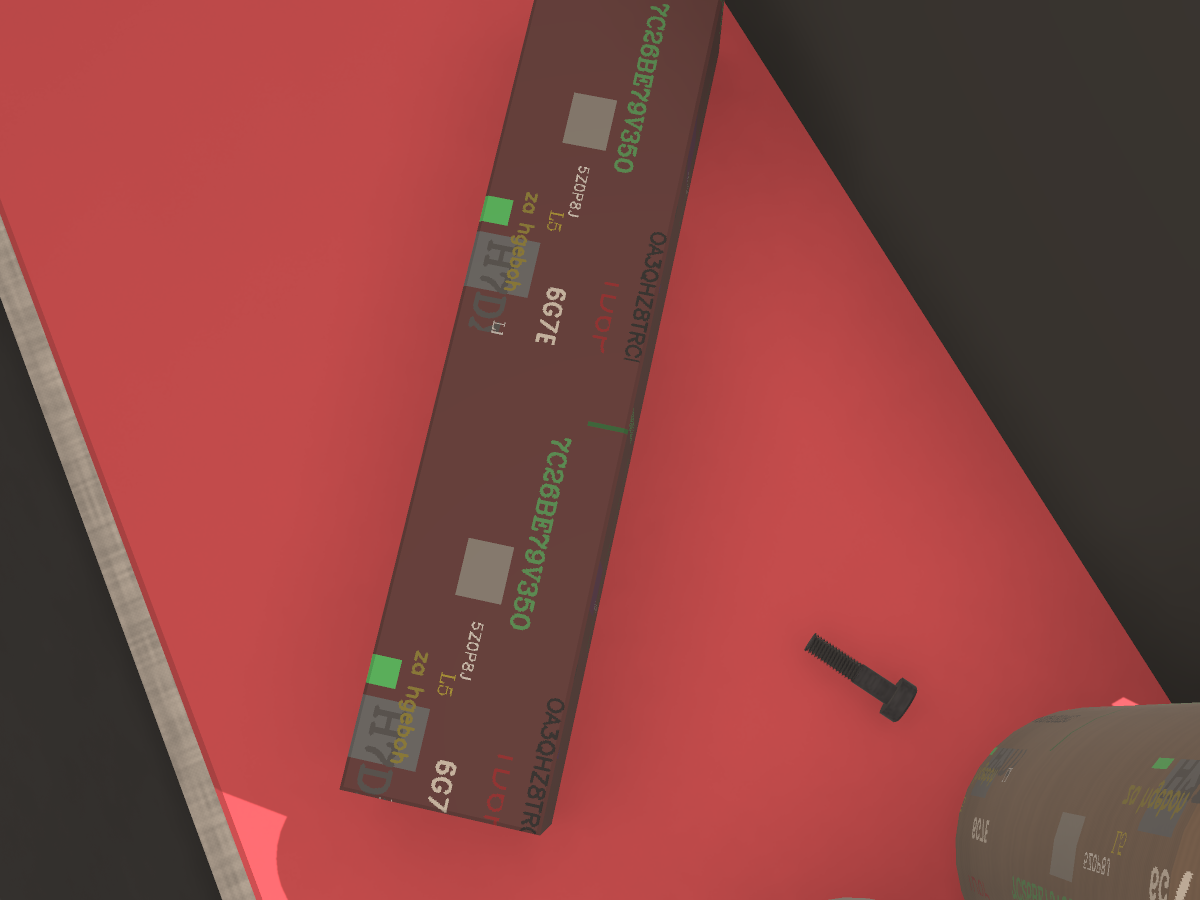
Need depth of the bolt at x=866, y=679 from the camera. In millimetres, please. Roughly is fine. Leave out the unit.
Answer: 304
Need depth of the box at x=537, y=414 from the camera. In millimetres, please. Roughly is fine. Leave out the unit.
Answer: 289
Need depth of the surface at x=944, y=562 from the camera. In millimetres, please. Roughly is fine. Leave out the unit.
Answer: 316
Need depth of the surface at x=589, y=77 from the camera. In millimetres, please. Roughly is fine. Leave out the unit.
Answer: 304
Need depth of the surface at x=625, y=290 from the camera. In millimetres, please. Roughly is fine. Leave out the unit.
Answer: 294
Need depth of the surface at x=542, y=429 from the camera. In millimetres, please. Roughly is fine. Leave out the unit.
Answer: 289
